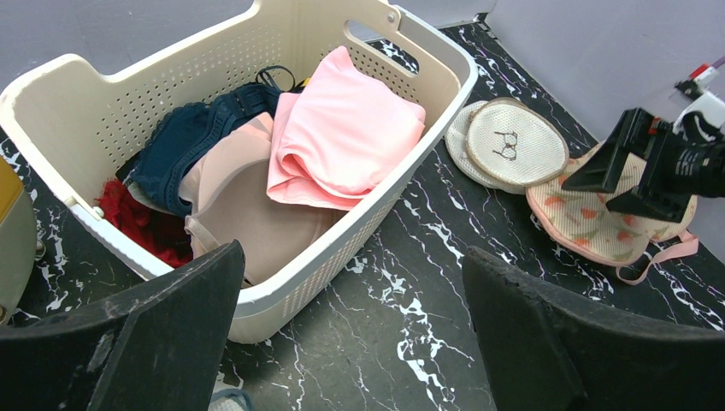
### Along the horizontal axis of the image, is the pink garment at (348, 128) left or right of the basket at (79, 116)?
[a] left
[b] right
[b]

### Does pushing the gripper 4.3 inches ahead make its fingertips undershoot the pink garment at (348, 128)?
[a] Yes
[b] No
[a]

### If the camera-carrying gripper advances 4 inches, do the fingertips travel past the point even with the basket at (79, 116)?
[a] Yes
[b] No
[b]

